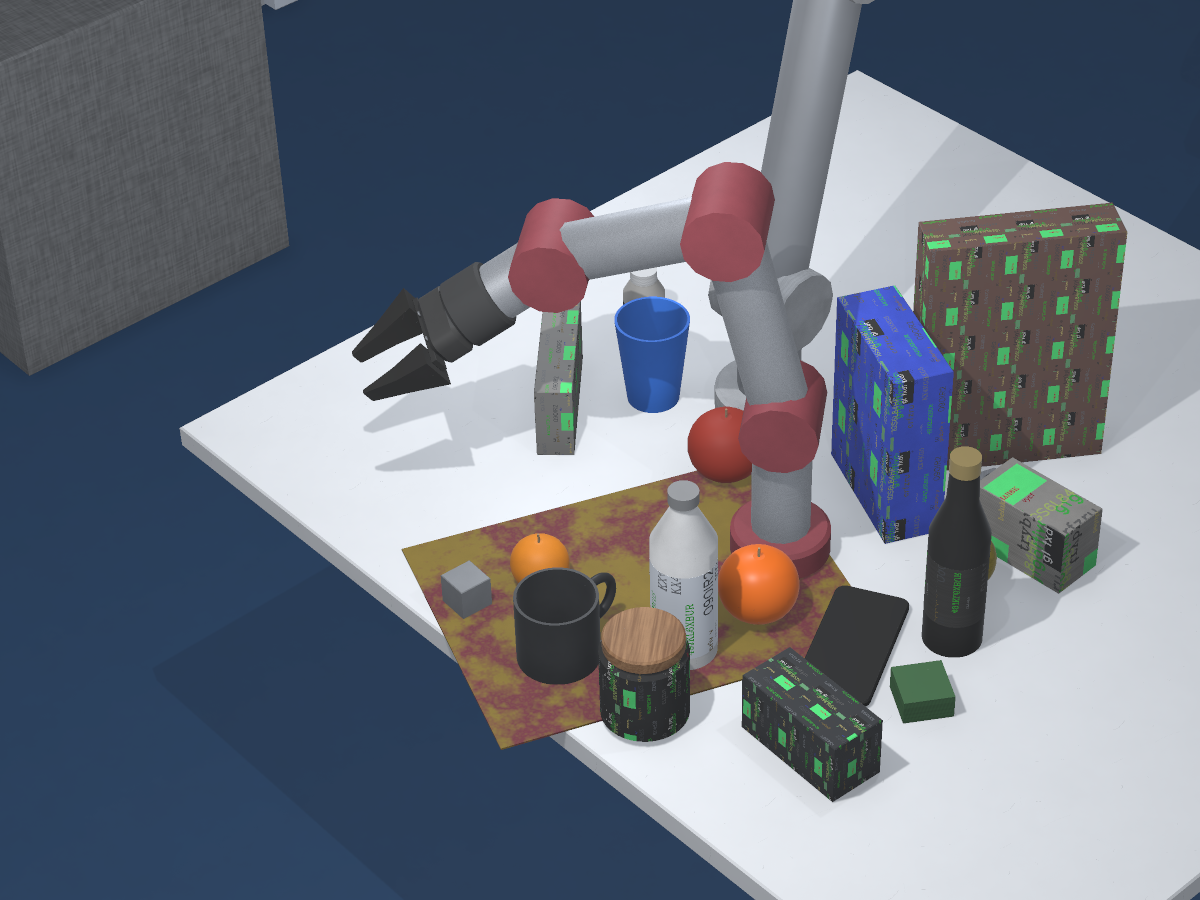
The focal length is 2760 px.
Compute the depth of the phone at (x=857, y=639) in camera coordinates. Answer in a sentence. The depth of the phone at (x=857, y=639) is 8.9 ft.
Please give distance of the mug at (x=559, y=623) from the box at (x=1040, y=525). Answer in a sentence. The Euclidean distance from the mug at (x=559, y=623) to the box at (x=1040, y=525) measures 1.6 ft.
Depth-wise, which is further back, the mug at (x=559, y=623) or the spot at pixel (x=539, y=749)? Answer in a sentence. Seen from the camera, of the mug at (x=559, y=623) and the spot at pixel (x=539, y=749) the further one is the spot at pixel (x=539, y=749).
which one is more distant the jar at (x=644, y=674) or the spot at pixel (x=314, y=847)
Answer in a sentence. For the jar at (x=644, y=674) versus the spot at pixel (x=314, y=847), the deeper object is the spot at pixel (x=314, y=847).
Along the viewing direction, how far away is the box at (x=1040, y=525)? Answer in a sentence. From the lens, the box at (x=1040, y=525) is about 9.0 ft away.
